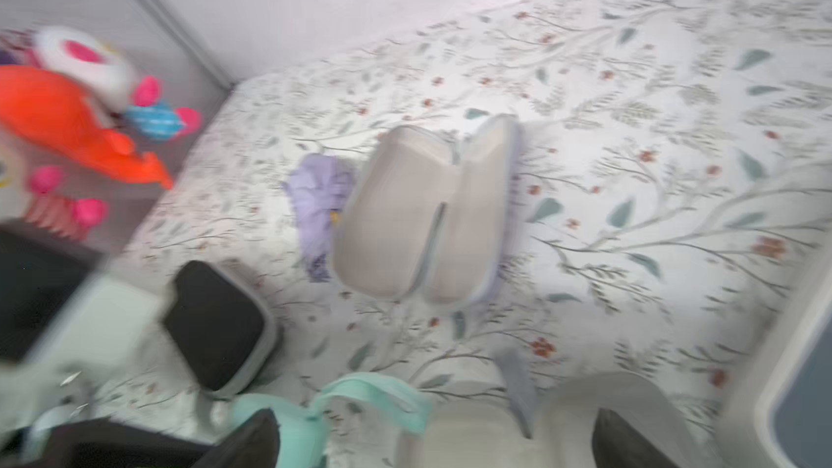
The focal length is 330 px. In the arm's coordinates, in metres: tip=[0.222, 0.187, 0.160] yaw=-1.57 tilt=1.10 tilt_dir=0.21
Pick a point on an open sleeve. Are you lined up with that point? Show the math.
Open sleeve: pixel (494, 464)
Spot straight below the gripper: (528, 460)
Gap right in the image ≈ -0.022 m
Gap up in the image ≈ -0.002 m
Image right, in the arm's axes = (cos(yaw), sin(yaw)) = (cos(-1.57), sin(-1.57)) = (0.001, -1.000)
Image up, in the arm's axes = (-sin(yaw), cos(yaw)) = (1.000, 0.001)
Move = gap right * image right + gap up * image up = -0.022 * (0.001, -1.000) + (-0.002) * (1.000, 0.001) = (-0.002, 0.022) m
Target = tip + move = (0.222, 0.187) + (-0.002, 0.022) = (0.220, 0.209) m
Length of the move = sqrt((-0.002)^2 + 0.022^2) = 0.022 m
Lined up (within 0.02 m)? 0.022 >= 0.02, so no
